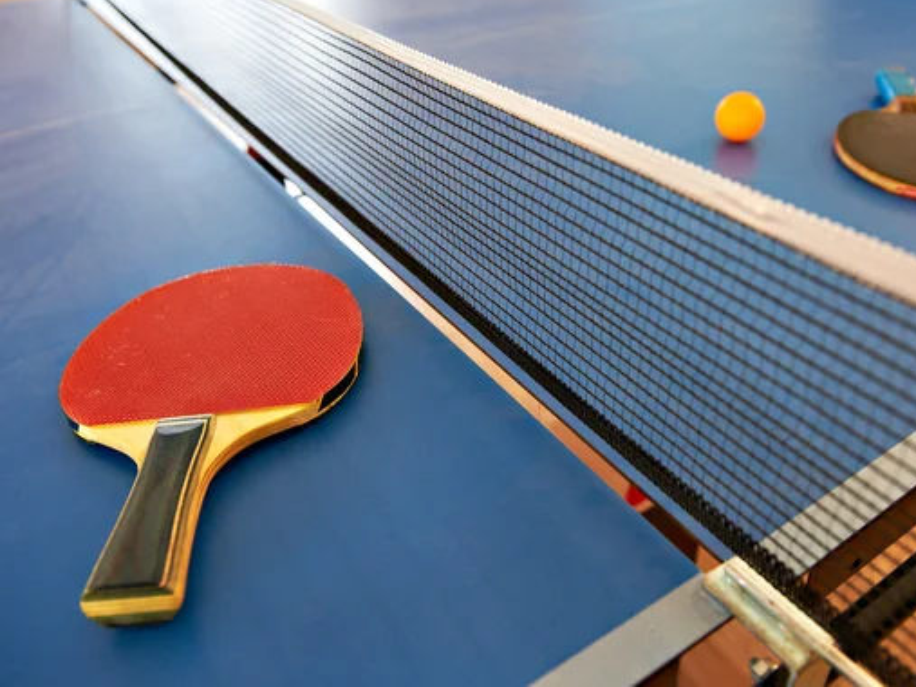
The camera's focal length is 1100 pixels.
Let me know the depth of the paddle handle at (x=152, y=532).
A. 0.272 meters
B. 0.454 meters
B

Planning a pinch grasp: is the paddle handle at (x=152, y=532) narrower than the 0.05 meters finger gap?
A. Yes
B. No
A

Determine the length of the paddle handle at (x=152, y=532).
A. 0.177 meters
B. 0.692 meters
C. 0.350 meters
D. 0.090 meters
D

